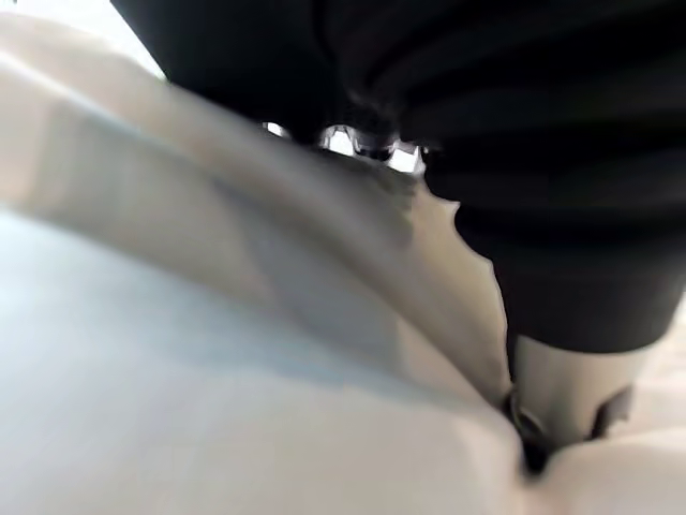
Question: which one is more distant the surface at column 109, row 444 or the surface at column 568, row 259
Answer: the surface at column 109, row 444

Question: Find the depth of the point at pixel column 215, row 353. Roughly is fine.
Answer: 99 mm

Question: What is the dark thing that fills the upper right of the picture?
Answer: It is a black, ribbed or folded object that narrows towards a pale cylindrical part below.

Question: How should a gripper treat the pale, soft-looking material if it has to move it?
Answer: It should pinch it gently and lift slowly so that the material does not snag or tear.

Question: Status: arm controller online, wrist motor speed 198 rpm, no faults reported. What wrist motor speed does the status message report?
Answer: The reported wrist motor speed is 198 rpm.

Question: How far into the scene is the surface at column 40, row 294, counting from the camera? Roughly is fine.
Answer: 106 mm

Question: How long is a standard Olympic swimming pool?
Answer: 50 metres

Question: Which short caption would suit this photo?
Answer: A blurry close-up of pale, softly shaded surfaces beneath a large black shape.

